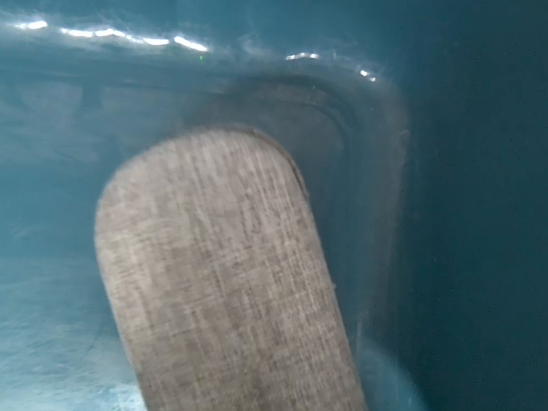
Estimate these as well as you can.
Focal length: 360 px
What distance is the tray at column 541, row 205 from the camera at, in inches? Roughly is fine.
3
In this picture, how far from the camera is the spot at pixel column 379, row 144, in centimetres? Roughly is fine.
12
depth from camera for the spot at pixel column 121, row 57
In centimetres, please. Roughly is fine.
11
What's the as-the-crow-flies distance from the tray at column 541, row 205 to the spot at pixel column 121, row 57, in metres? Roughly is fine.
0.12
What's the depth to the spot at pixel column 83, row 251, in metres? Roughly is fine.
0.11
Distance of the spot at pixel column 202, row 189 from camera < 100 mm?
yes
